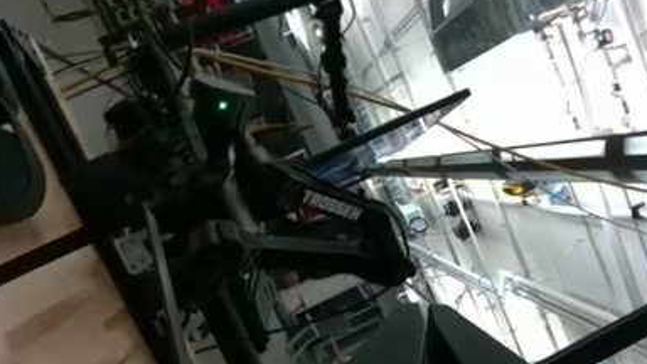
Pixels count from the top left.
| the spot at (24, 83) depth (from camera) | 1.006 metres. |
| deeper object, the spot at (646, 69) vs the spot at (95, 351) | The spot at (646, 69). |
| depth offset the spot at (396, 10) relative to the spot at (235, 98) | 4.106 metres. |
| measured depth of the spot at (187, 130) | 0.598 metres. |
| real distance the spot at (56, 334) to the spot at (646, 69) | 2.919 metres. |
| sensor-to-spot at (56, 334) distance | 0.692 metres. |
